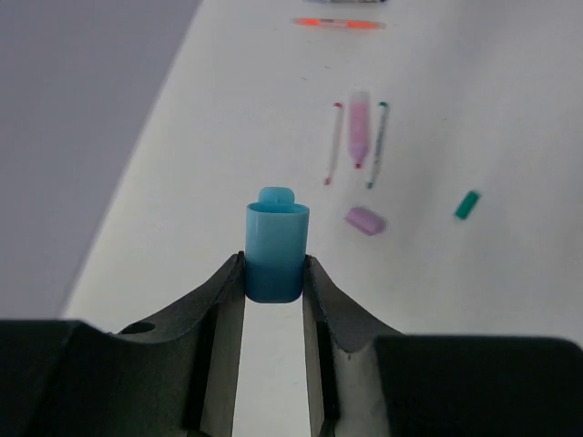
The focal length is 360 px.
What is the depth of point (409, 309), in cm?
38.1
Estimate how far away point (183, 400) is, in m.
0.06
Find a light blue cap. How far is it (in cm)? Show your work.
Position in the image: (276, 240)
Opposite edges: (274, 302), (279, 187)
Size in the image = √((279 − 274)² + (302 − 187)²) = 115 px
True size ≈ 4.5 cm
Distance = focal length × true size / size in the image = 360 × 4.5 / 115 = 14.1 cm
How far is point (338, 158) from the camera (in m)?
0.46
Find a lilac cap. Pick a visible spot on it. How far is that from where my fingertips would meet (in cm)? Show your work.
Where the fingertips would meet: at (276, 263), depth ≈ 14.9 cm
Lilac cap: at (361, 218), depth ≈ 41.1 cm
Forward = object depth − fingertip depth = 41.1 − 14.9 = 26.2 cm
Right of the fingertips ≈ 8.7 cm
Down from the fingertips ≈ -2.1 cm
Total distance = √(forward² + right² + down²) = √(26.2² + 8.7² + (-2.1)²) = 27.7 cm
